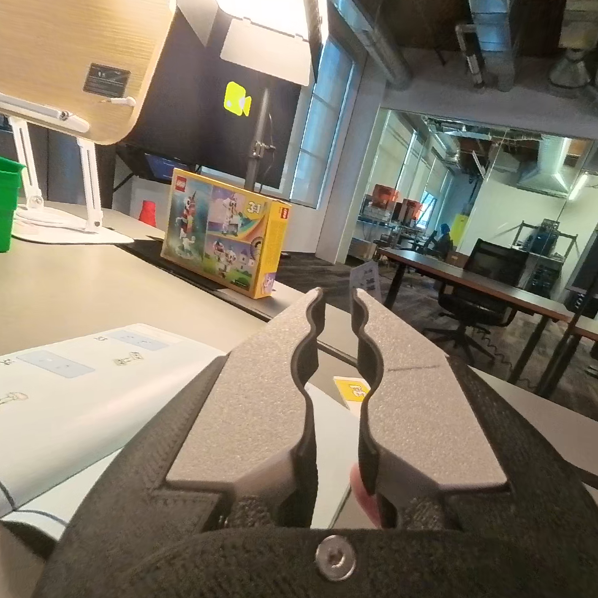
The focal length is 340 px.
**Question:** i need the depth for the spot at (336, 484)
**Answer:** I'd estimate 196 mm.

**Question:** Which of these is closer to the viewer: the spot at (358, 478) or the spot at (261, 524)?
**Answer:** Looks like the spot at (261, 524).

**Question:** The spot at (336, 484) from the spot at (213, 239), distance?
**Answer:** Straight line: 416 mm.

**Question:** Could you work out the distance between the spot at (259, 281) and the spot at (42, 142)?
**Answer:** Approximately 2891 mm.

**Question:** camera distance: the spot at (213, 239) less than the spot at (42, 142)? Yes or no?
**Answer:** Yes

